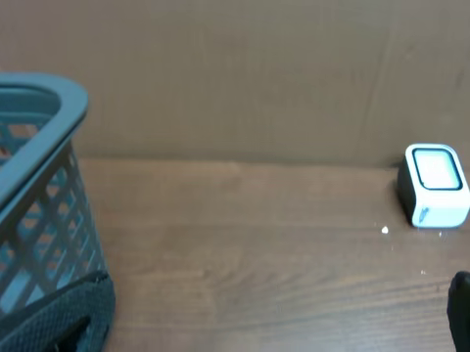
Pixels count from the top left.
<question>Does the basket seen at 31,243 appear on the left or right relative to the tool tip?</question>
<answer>left</answer>
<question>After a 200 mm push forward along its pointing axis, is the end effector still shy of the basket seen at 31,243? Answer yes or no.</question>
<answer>no</answer>
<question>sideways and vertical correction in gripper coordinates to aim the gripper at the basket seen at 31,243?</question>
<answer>162 mm left and 59 mm down</answer>
